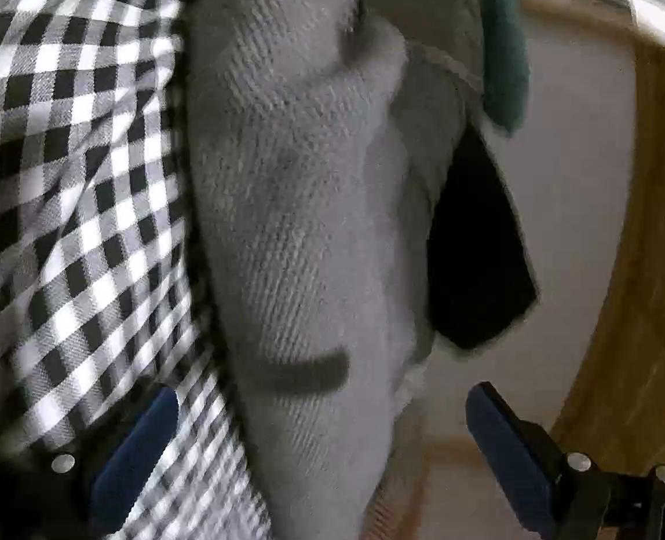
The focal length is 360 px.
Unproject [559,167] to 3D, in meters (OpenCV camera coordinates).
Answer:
(0.793, -0.370, 1.031)

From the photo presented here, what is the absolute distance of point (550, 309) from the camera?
4.105 feet

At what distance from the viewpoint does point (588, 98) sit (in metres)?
0.885

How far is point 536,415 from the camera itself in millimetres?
1459

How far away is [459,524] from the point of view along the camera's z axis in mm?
1220

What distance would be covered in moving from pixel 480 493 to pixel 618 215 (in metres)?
1.384

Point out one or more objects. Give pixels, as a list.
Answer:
- black cloth (481,265)
- large grey knit garment (306,207)
- black-and-white checked bedsheet (11,148)

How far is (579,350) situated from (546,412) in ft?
1.273

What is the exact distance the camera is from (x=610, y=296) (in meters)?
1.120

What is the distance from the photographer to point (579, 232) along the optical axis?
3.598 ft

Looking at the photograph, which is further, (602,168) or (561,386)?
(561,386)

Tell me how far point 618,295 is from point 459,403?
88.1 centimetres

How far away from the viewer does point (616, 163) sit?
941mm

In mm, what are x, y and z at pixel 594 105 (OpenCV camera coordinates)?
(901, -585, 887)

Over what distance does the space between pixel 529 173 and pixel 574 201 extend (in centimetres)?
20.6

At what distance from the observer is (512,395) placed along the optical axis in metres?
1.447
